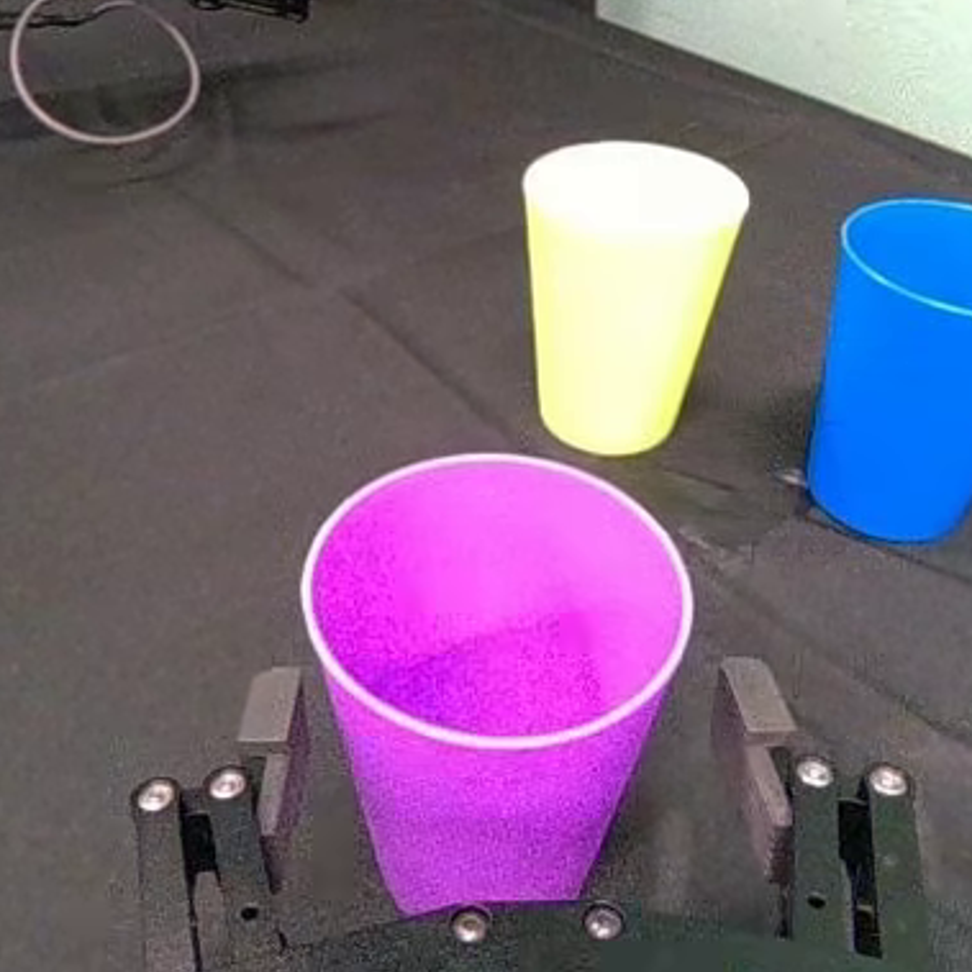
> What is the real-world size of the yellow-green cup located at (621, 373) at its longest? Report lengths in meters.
0.097 m
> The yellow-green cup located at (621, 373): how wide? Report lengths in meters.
0.053 m
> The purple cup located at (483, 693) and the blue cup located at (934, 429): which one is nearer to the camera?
the purple cup
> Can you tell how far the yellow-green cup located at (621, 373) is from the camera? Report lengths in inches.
11.7 in
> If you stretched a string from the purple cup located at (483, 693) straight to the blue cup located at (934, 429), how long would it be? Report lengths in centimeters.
14.2 cm
